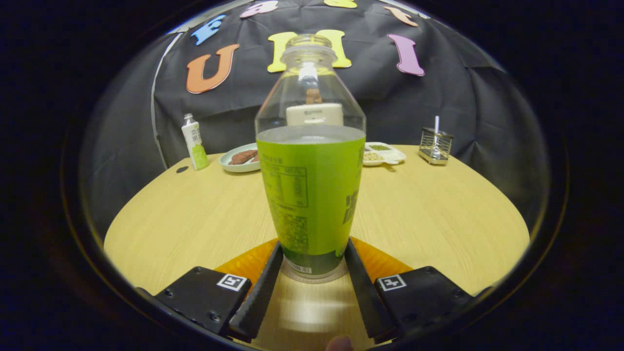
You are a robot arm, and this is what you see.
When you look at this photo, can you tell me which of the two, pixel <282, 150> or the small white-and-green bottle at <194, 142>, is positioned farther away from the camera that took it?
the small white-and-green bottle at <194, 142>
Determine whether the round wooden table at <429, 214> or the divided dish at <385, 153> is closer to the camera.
the round wooden table
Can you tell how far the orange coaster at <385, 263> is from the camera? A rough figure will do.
approx. 9 centimeters
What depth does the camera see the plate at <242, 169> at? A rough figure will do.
approx. 33 centimeters
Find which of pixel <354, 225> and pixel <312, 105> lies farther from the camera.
pixel <354, 225>
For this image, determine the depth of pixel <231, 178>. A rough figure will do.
approx. 33 centimeters
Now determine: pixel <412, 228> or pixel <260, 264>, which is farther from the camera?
pixel <412, 228>
